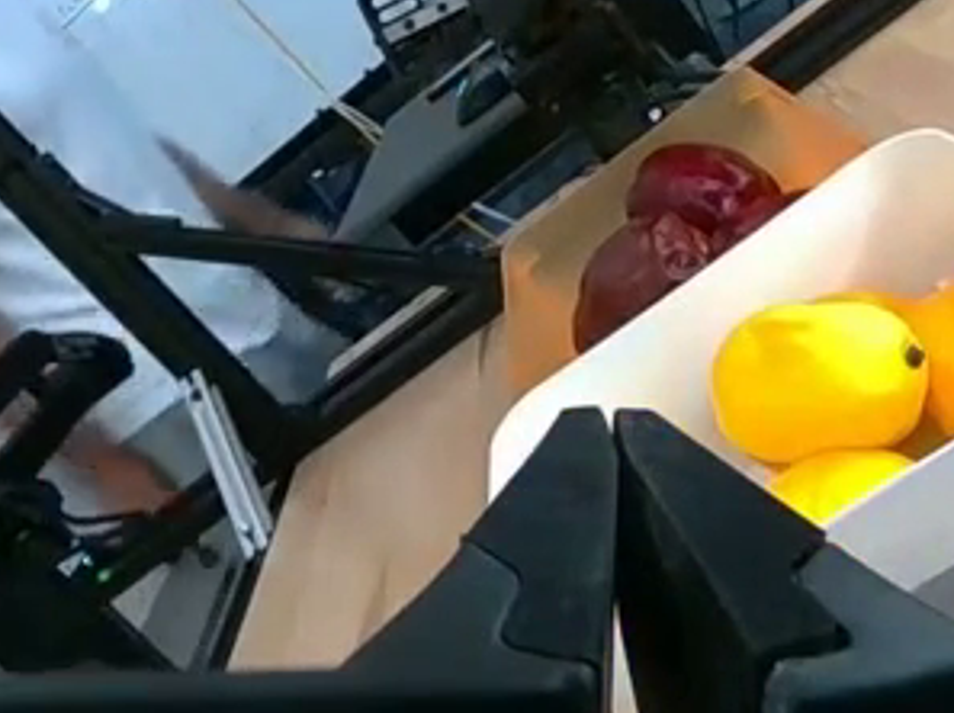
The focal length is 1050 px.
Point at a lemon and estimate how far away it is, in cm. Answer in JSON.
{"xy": [817, 390], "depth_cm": 30.0}
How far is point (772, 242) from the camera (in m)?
0.386
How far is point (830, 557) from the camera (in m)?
0.073
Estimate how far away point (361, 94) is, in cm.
359.0
